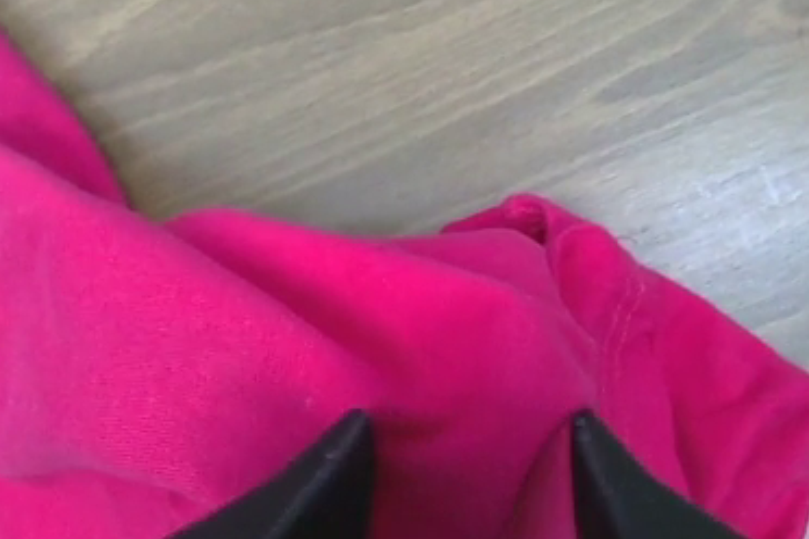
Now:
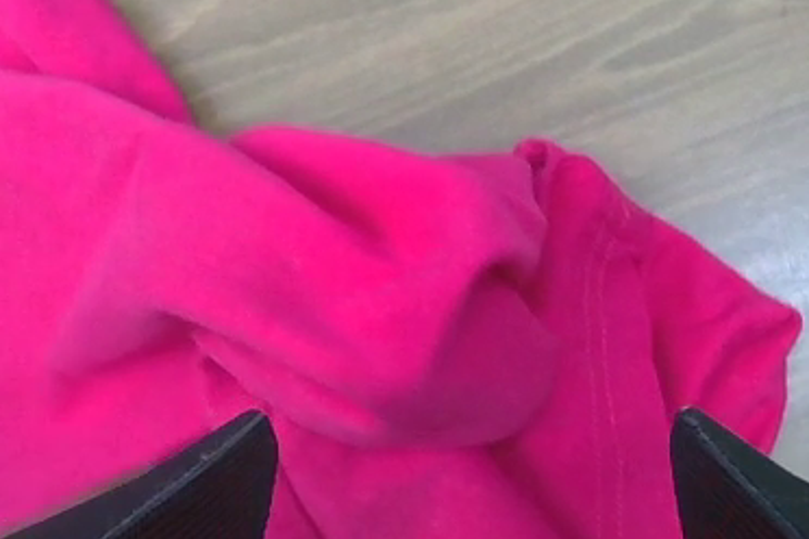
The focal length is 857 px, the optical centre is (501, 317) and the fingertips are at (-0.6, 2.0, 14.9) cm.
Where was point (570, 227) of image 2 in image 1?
[587, 312]
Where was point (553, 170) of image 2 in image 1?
[561, 244]
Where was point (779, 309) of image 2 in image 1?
out of view
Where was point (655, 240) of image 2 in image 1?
[670, 310]
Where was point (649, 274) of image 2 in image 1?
[664, 349]
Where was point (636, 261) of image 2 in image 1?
[650, 336]
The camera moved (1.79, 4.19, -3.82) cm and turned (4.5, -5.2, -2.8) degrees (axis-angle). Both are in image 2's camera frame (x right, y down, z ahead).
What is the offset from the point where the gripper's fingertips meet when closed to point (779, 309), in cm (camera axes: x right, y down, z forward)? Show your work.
Match in image 1: out of view, so can't triangulate
Estimated depth ≈ 25.6 cm
Right of the camera = (x - centre x) * depth / focal length = (779 - 501) * 25.6 / 857 = 8.3 cm
Down from the camera = (y - centre y) * depth / focal length = (309 - 317) * 25.6 / 857 = -0.2 cm
Offset = (right, down, depth) - fingertips = (8.3, -0.2, 25.6) - (-0.6, 2.0, 14.9) = (8.9, -2.2, 10.7) cm
Between the fingers? no
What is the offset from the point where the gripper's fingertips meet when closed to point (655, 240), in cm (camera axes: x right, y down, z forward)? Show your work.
Match in image 1: (670, 310)
Lens distortion: small
With the camera's turn undone = (670, 310) rotated by (-4.5, 5.2, 2.8) degrees = (752, 388)
Parallax in y = 388 - 240 = 148 px
Pixels from centre = 388 - 317 = 71 px
Depth = (focal length * move down - pixels from centre * move ahead) / parallax = (857 * 4.19 - 71 * (-3.82)) / 148 = (3590.83 - (-271.22)) / 148 = 3862.05 / 148 = 26.1 cm
Right of the camera = (x - centre x) * depth / focal length = (655 - 501) * 26.1 / 857 = 4.7 cm
Down from the camera = (y - centre y) * depth / focal length = (240 - 317) * 26.1 / 857 = -2.3 cm
Offset = (right, down, depth) - fingertips = (4.7, -2.3, 26.1) - (-0.6, 2.0, 14.9) = (5.3, -4.3, 11.2) cm
Between the fingers? no
